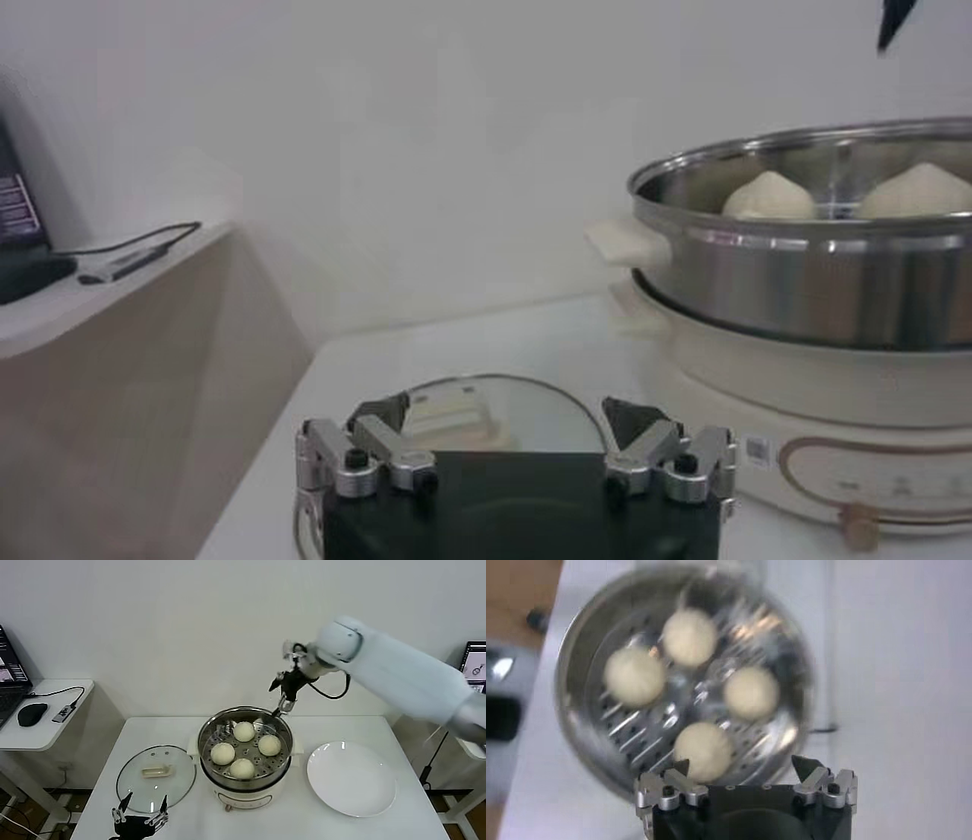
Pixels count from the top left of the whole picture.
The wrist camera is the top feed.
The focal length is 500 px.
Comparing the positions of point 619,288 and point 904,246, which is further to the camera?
point 619,288

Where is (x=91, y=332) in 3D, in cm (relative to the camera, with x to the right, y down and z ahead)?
(-59.2, 7.5, 73.7)

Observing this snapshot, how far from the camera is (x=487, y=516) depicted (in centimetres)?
13.3

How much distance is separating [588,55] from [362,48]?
0.274 metres

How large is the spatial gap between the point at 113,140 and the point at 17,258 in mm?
192

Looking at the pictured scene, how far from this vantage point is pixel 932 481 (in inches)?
11.59

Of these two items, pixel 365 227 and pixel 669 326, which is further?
pixel 365 227

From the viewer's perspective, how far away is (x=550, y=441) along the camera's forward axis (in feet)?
1.512

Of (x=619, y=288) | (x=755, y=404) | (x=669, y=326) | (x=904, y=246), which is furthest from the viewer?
(x=619, y=288)

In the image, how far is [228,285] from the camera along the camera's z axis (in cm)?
71.9

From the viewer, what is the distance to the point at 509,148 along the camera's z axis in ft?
2.129

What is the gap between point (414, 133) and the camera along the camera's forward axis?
25.25 inches

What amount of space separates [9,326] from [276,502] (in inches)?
10.41

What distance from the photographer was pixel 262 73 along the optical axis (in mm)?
613

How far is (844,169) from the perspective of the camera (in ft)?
1.489

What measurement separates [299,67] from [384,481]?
597mm

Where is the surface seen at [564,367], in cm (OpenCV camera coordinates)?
(8.6, 9.6, 56.7)

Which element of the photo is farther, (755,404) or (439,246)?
(439,246)

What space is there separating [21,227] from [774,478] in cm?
88.1

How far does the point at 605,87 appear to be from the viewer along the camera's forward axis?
61.7 cm

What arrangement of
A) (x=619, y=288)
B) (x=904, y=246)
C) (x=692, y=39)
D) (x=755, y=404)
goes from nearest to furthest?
(x=904, y=246) < (x=755, y=404) < (x=619, y=288) < (x=692, y=39)

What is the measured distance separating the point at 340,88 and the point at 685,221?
480 millimetres

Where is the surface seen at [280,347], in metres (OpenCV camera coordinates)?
(-0.318, 0.100, 0.759)
